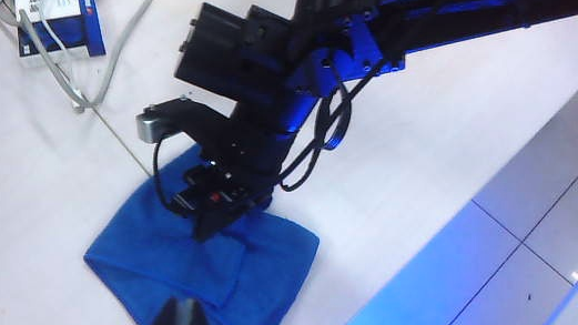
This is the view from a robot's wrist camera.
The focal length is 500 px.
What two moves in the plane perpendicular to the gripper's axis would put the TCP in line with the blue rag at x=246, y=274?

20 millimetres to the right and 285 millimetres down

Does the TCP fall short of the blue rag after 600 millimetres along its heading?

no

